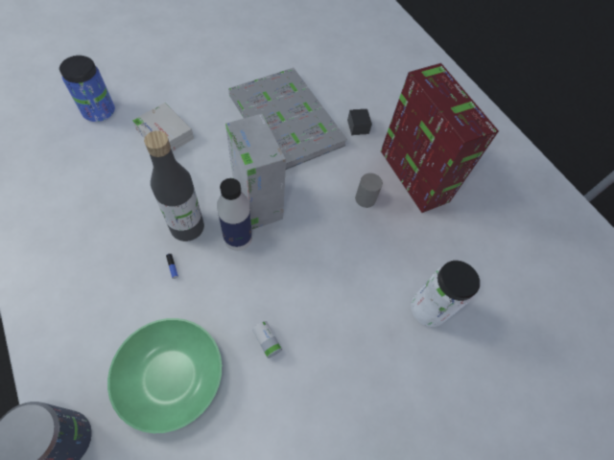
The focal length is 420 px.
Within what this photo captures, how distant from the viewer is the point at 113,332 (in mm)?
649

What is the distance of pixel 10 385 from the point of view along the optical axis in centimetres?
121.7

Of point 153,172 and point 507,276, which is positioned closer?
point 153,172

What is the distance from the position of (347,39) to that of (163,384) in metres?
0.861

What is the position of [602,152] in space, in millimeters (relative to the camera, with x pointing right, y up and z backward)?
(1287, 337, -1834)

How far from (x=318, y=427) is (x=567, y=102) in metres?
2.029

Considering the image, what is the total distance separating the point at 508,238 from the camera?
785 millimetres

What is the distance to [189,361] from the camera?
63.2cm

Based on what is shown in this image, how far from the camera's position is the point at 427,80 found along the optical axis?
26.75 inches

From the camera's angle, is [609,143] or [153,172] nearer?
[153,172]

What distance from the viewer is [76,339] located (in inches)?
25.18

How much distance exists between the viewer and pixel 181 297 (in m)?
0.684

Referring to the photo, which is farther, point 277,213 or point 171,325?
point 277,213

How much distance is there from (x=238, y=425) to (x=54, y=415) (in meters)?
0.233

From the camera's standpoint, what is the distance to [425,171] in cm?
73.8

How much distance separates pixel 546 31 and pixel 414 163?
2.044 metres

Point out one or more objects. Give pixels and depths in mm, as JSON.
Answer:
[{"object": "jar", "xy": [445, 293], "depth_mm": 583}, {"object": "box", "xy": [436, 136], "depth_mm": 677}, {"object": "book", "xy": [290, 115], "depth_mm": 865}]

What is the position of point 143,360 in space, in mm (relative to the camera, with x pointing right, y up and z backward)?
(-244, -195, -627)
